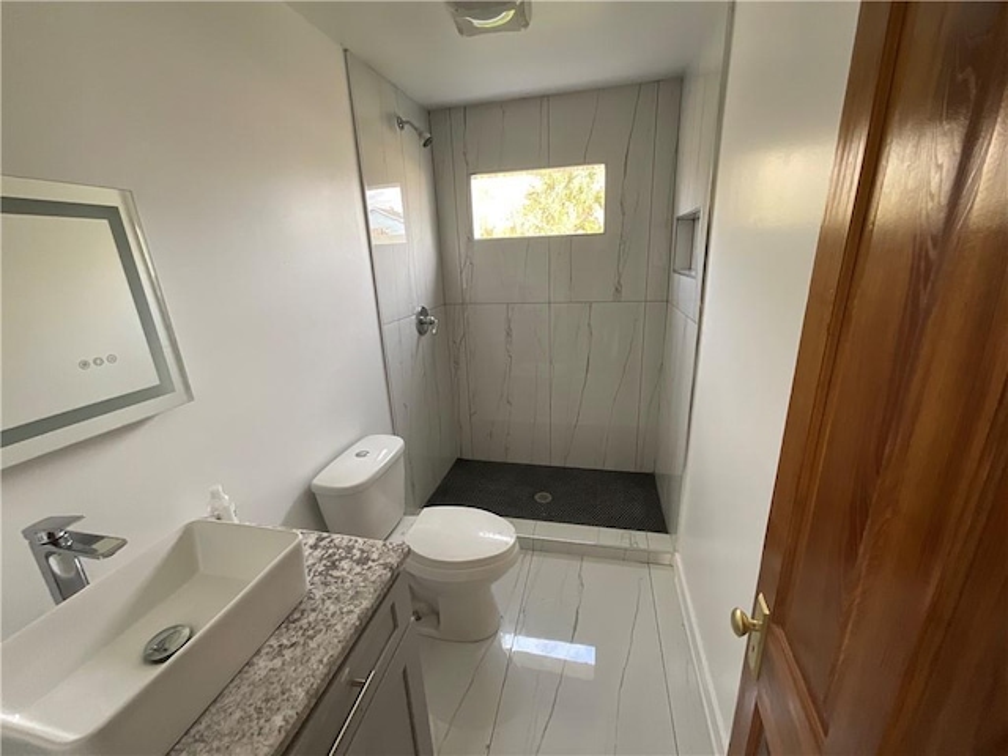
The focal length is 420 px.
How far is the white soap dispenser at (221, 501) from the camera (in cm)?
103.2
